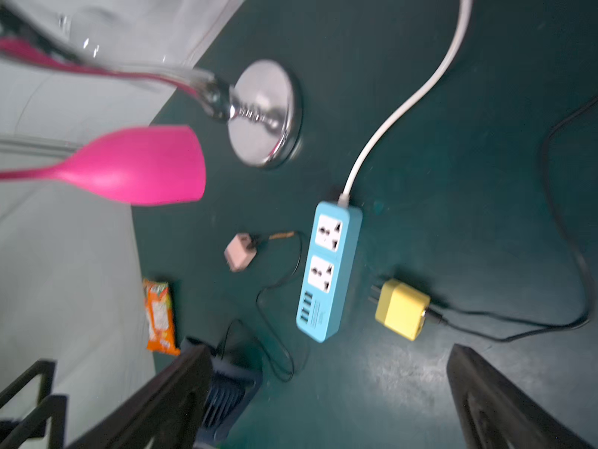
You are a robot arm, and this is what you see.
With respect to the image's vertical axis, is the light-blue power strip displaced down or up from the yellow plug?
up
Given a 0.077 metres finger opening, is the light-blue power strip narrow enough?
Yes
